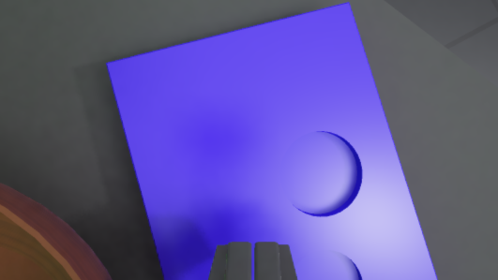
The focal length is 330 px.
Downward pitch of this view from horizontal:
86°
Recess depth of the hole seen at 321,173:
0.5 centimeters
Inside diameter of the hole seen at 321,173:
3.1 centimeters
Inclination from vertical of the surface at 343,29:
90°
